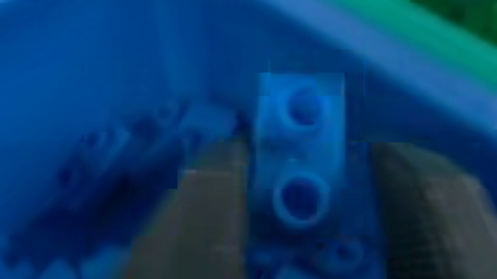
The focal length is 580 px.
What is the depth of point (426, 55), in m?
0.13
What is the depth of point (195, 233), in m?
0.07
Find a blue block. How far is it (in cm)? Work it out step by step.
Pixel: (297, 183)
Edge pixels: (296, 230), (301, 76)
Span in the image = √((301 − 296)² + (230 − 76)²) = 154 px
Actual span ≈ 2.7 cm
Distance = focal length × actual span ÷ span in the image = 580 × 2.7 ÷ 154 = 10.2 cm
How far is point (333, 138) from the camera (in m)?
0.10
